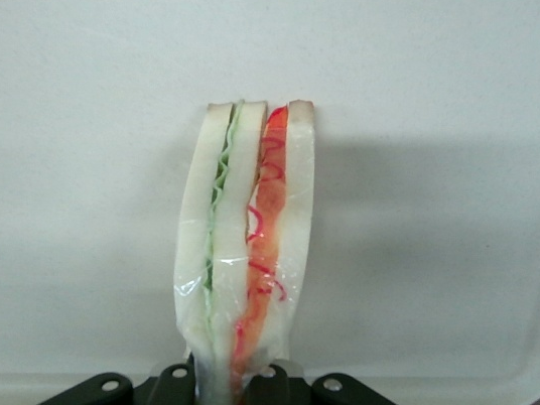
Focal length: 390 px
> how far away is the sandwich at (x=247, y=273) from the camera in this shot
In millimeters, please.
129 mm
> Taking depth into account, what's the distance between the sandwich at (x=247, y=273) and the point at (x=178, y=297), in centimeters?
2.4 cm
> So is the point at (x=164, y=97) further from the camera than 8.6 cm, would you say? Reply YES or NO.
YES
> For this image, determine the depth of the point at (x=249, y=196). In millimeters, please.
144 mm
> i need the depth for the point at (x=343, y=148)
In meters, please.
0.189 m
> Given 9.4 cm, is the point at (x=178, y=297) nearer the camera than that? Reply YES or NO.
NO
